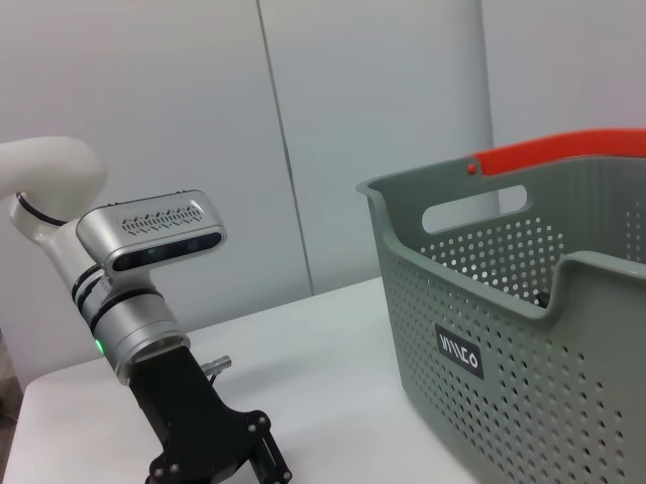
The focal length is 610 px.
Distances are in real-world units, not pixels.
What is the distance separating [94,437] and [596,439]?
18.54 inches

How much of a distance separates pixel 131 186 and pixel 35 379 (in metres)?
0.275

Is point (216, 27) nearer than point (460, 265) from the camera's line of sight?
No

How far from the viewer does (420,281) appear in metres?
0.425

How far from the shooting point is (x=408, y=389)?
529mm

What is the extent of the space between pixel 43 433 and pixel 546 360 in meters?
0.516

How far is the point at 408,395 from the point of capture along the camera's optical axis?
1.750 feet

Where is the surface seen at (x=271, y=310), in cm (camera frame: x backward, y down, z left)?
(-83.8, 9.1, 8.0)

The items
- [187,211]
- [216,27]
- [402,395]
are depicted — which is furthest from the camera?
[216,27]

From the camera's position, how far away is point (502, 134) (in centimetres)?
86.9

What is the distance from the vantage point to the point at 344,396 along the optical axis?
0.577m

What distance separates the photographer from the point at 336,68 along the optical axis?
0.833m

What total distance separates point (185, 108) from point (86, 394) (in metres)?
0.365

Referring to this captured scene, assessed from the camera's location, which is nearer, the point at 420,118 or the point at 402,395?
the point at 402,395

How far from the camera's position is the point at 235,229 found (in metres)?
0.842

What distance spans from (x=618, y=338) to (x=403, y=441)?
27.4 centimetres

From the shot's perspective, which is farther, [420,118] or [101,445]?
[420,118]

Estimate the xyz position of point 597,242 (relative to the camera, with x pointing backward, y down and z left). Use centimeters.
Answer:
(-59.9, -0.1, -26.0)

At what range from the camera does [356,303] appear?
31.79 inches

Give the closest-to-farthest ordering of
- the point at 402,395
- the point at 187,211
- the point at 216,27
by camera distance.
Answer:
the point at 187,211, the point at 402,395, the point at 216,27

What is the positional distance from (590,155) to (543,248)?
0.098m

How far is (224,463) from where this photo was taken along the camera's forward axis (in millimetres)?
416

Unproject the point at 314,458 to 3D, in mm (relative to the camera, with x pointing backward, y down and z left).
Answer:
(-493, 172, 12)
